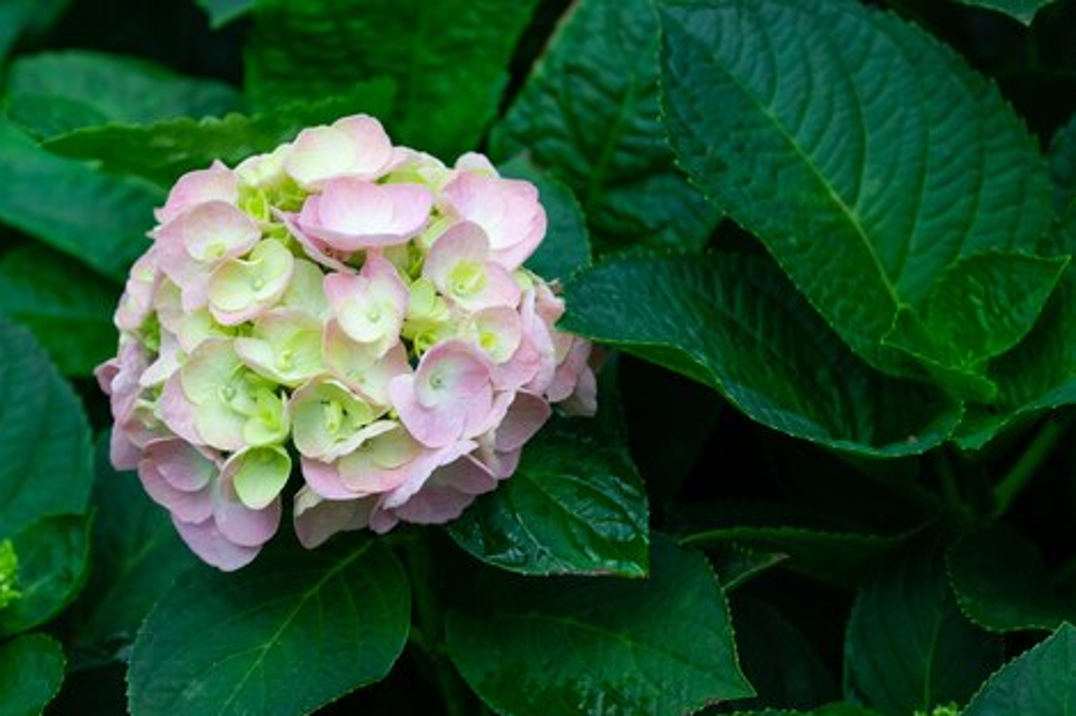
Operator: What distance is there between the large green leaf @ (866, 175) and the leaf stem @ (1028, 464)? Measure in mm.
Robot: 97 mm
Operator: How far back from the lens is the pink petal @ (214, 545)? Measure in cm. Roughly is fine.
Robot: 75 cm
